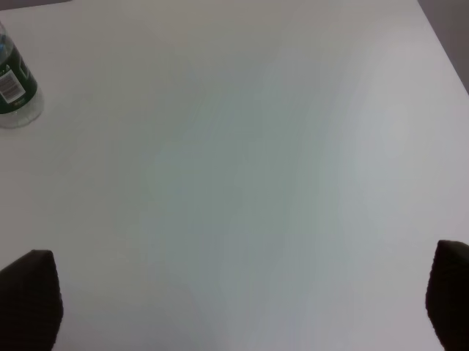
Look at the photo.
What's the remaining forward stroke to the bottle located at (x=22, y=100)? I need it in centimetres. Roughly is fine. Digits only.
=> 36
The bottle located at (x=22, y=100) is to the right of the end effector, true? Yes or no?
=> No
